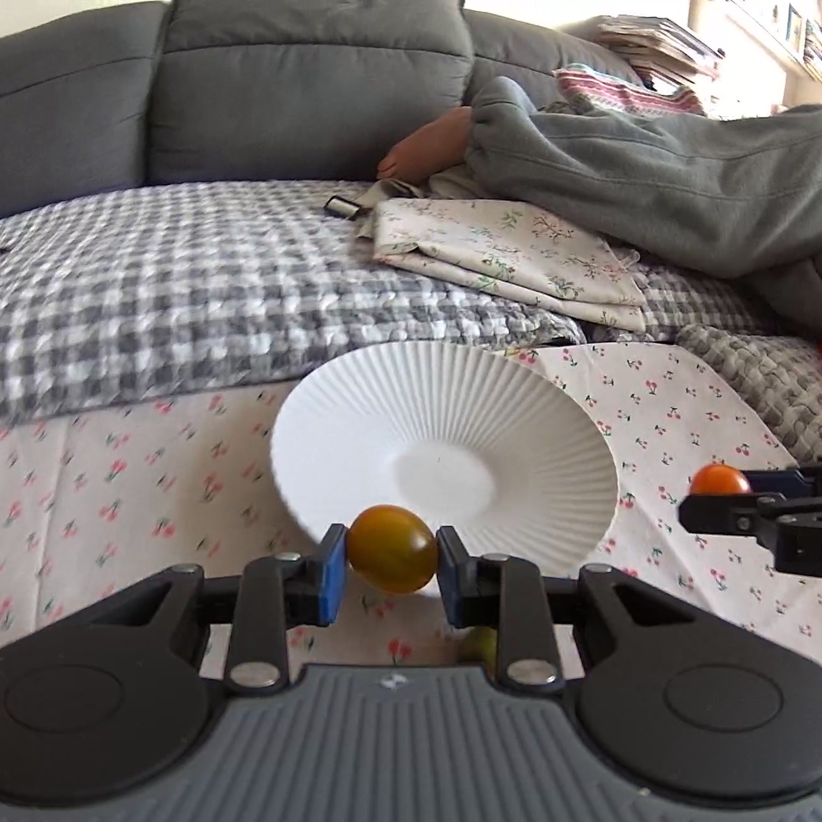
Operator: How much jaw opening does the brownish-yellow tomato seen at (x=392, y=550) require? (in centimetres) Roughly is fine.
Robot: About 3 centimetres.
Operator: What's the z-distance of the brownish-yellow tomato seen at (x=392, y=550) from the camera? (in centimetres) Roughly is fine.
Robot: About 14 centimetres.
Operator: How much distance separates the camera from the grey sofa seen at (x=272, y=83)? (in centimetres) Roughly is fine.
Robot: About 63 centimetres.
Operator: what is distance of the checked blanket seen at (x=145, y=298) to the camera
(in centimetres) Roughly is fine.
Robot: About 35 centimetres.
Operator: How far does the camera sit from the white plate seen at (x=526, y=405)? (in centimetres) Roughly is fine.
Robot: About 34 centimetres.
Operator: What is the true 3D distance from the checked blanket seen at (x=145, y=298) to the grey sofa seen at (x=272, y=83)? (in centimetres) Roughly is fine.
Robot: About 56 centimetres.
